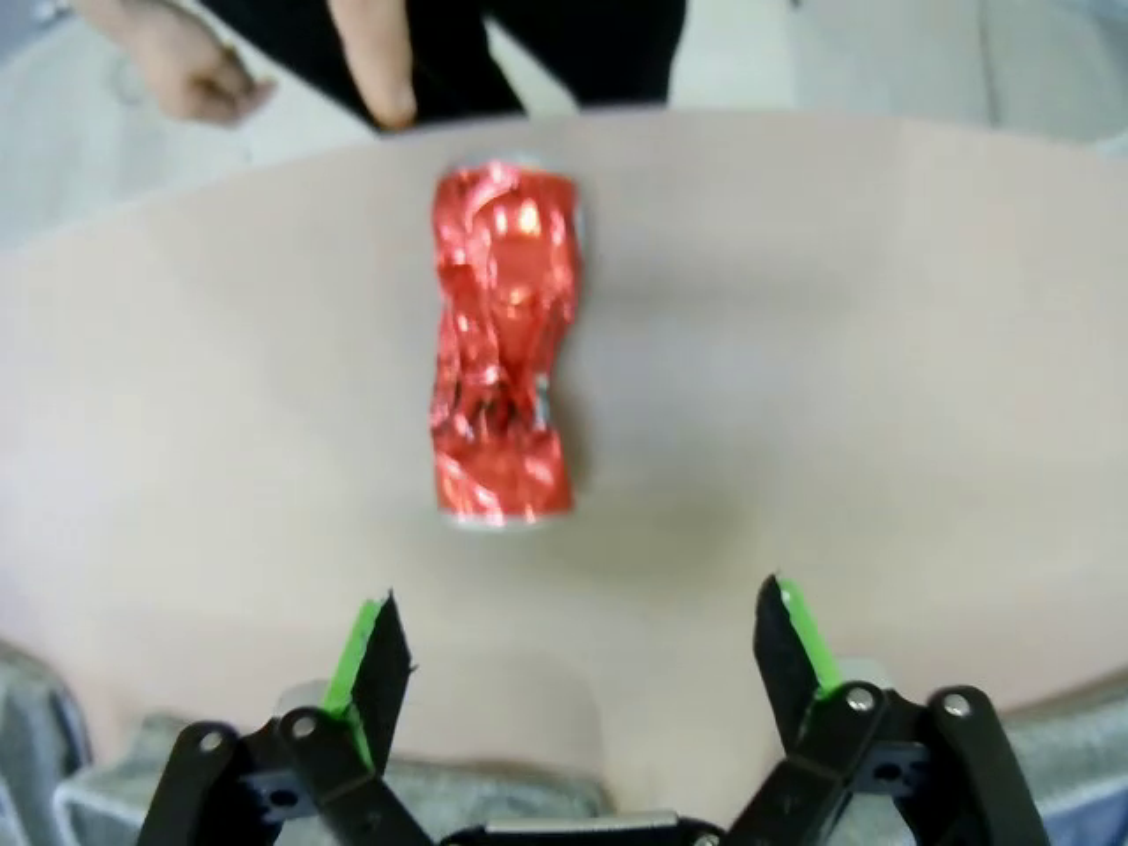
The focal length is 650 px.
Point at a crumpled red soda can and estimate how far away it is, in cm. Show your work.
Pixel: (503, 344)
Endpoints: (504, 526), (507, 163)
Span in pixels = sqrt((507 - 504)^2 + (526 - 163)^2) = 363 px
True span: about 12.2 cm
Distance = focal length * true span / span in pixels = 650 * 12.2 / 363 = 21.8 cm
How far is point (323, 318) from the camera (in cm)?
26.8
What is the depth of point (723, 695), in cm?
25.4
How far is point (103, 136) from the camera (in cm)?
125.5
